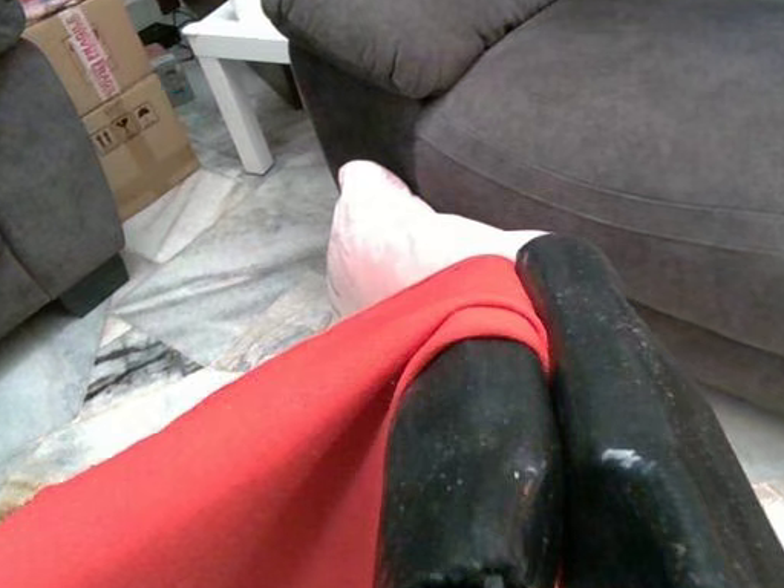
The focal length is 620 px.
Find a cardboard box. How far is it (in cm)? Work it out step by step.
Location: (140, 138)
Edges: (115, 100), (163, 194)
Size in the image = sqrt((163 - 115)^2 + (194 - 100)^2) = 106 px
Real size: about 21.4 cm
Depth = focal length * real size / size in the image = 620 * 21.4 / 106 = 125.2 cm
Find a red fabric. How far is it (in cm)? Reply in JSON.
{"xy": [212, 552], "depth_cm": 7.6}
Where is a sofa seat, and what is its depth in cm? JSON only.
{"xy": [688, 120], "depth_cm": 66.7}
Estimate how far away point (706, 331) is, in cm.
73.5
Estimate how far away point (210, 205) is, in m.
1.335
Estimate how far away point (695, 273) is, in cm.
67.5
